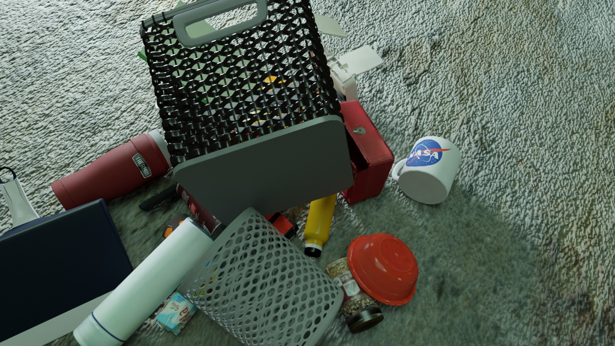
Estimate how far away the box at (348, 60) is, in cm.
91.1
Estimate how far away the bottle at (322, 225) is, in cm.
77.4
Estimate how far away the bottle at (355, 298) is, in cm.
69.3
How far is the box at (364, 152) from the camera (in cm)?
81.5
